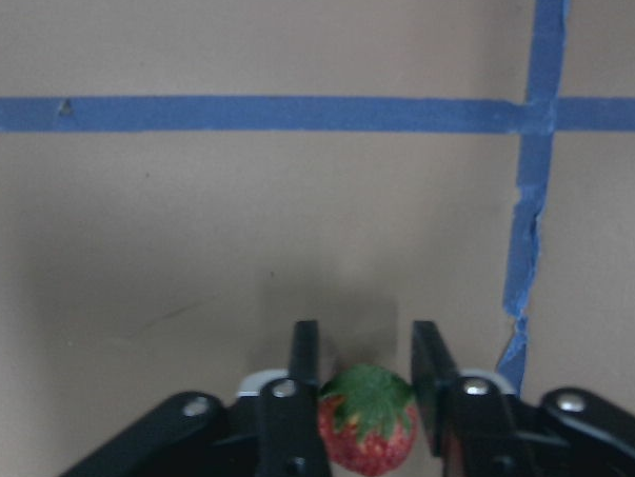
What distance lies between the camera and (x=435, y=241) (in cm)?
15.0

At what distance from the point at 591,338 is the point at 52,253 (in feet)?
0.568

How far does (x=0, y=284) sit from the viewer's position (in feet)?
0.507

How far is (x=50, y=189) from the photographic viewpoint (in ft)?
0.480

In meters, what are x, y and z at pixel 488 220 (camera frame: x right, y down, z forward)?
(0.052, -0.005, 0.148)

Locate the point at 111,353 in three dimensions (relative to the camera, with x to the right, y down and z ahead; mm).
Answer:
(-66, 37, 160)

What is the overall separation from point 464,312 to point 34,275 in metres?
0.135

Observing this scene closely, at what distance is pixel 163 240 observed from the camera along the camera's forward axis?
0.493ft

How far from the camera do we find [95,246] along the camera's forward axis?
151mm

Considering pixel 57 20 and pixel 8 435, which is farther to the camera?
pixel 8 435

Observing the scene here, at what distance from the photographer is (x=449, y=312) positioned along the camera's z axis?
15.6 cm

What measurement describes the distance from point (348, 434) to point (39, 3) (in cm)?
14.4

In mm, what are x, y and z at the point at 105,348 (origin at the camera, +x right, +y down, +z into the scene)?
(-68, 35, 160)

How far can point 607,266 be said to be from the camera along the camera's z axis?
0.153 meters

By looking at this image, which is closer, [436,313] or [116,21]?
[116,21]

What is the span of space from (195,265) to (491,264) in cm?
9.2

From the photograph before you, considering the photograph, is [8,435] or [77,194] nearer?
[77,194]

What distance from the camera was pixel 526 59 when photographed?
0.136m

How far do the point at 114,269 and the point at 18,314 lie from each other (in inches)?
1.38

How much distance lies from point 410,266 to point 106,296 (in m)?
0.095

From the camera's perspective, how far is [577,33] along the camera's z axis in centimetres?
13.4
